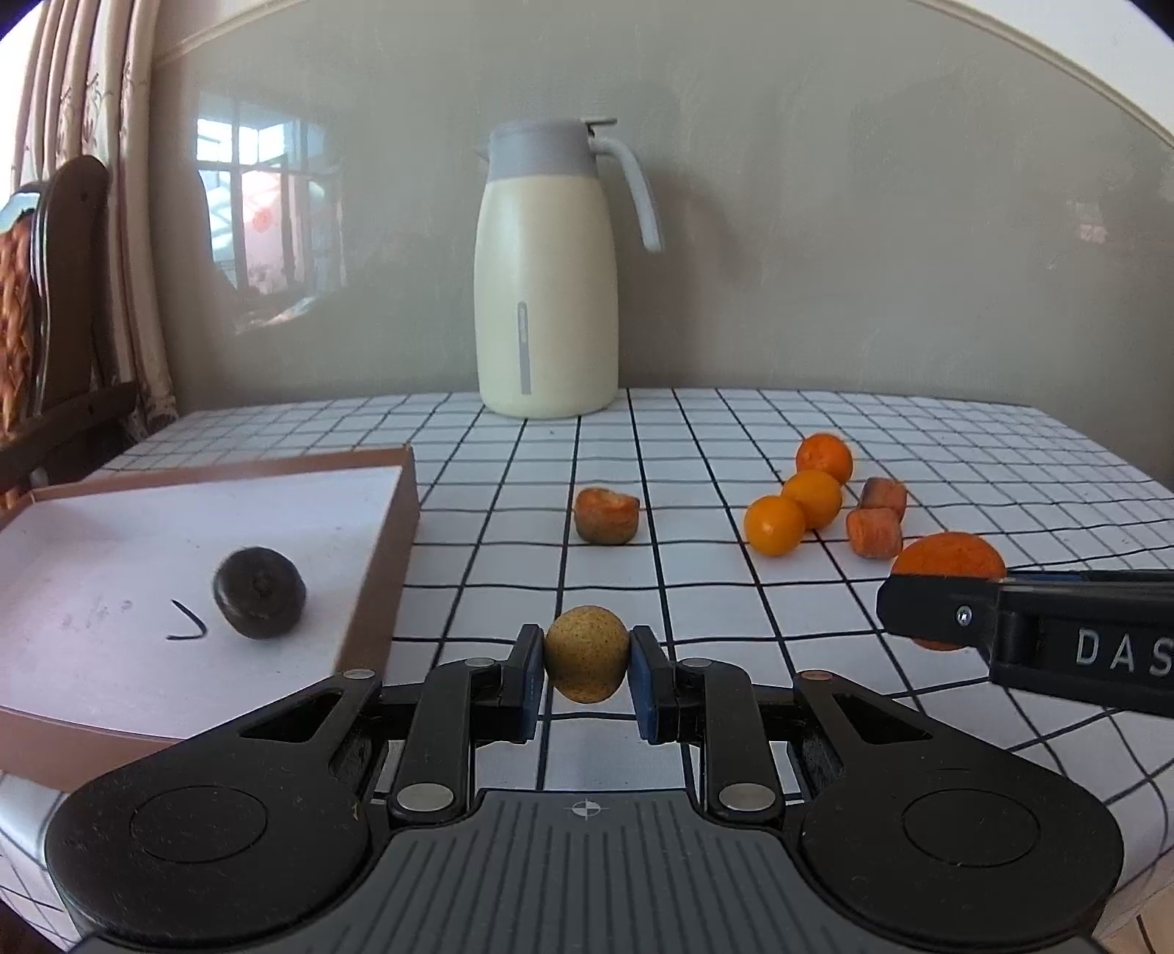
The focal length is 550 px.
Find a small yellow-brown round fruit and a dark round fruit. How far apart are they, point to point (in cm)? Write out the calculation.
Small yellow-brown round fruit: pixel (585, 650), depth ≈ 13.6 cm
Dark round fruit: pixel (258, 591), depth ≈ 20.3 cm
Gap in the image plane ≈ 14.0 cm
Depth gap = 20.3 - 13.6 = 6.7 cm
Total distance = sqrt(gap in the image plane^2 + depth gap^2) = sqrt(14.0^2 + 6.7^2) = 15.5 cm
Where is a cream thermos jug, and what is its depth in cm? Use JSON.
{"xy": [544, 260], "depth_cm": 42.4}
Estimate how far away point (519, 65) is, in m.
0.453
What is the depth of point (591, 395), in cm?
48.6
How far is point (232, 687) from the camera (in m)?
0.184
